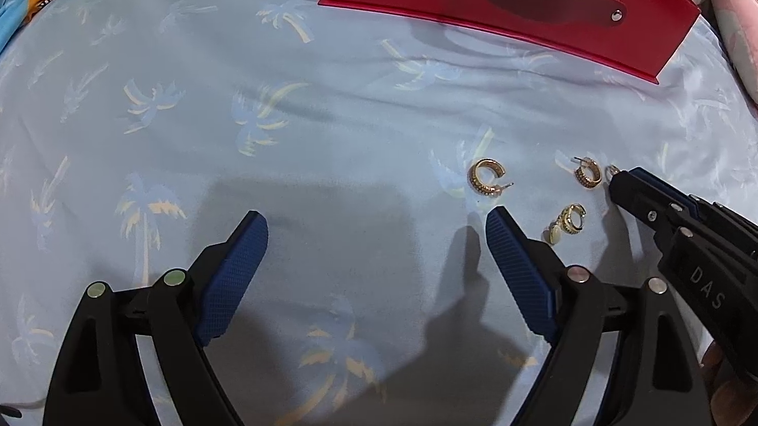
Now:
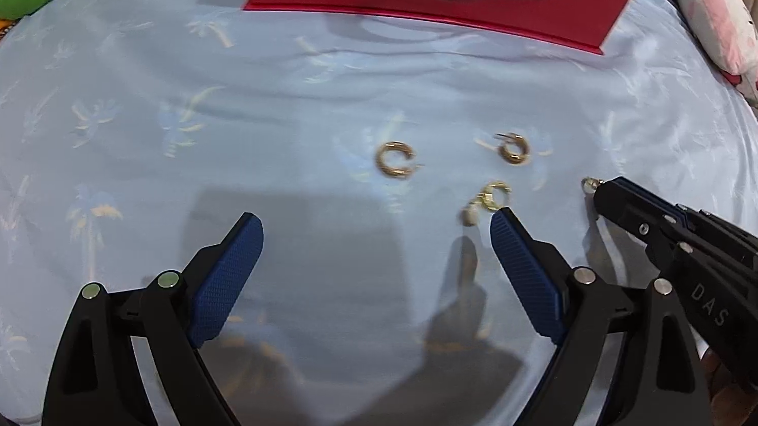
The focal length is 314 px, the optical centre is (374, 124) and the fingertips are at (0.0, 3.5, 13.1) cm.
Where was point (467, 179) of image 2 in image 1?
[549, 201]
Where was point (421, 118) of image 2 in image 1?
[508, 136]
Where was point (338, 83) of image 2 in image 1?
[428, 93]
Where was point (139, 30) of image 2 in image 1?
[203, 14]
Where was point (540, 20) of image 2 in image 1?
[608, 46]
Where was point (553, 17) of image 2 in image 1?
[619, 44]
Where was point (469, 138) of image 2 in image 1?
[551, 159]
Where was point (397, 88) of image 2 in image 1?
[485, 104]
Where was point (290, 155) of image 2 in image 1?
[385, 165]
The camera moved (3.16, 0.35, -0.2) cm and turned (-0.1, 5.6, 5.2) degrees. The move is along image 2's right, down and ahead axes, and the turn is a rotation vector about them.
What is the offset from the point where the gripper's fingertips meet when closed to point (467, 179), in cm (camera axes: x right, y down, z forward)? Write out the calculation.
In image 1: (549, 201)
Lens distortion: too large to triangulate
Estimated depth ~ 14.4 cm
Right of the camera ~ 4.4 cm
Down from the camera ~ 2.6 cm
Offset = (right, down, depth) - fingertips = (4.4, 2.6, 14.4) - (0.0, 3.5, 13.1) = (4.4, -0.9, 1.3) cm
Between the fingers? maybe
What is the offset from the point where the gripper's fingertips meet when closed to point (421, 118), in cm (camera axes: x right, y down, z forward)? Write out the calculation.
In image 1: (508, 136)
Lens distortion: too large to triangulate
Estimated depth ~ 16.5 cm
Right of the camera = (x - centre x) * depth / focal length = (421 - 374) * 16.5 / 314 = 2.5 cm
Down from the camera = (y - centre y) * depth / focal length = (118 - 124) * 16.5 / 314 = -0.3 cm
Offset = (right, down, depth) - fingertips = (2.5, -0.3, 16.5) - (0.0, 3.5, 13.1) = (2.5, -3.8, 3.4) cm
Between the fingers? no
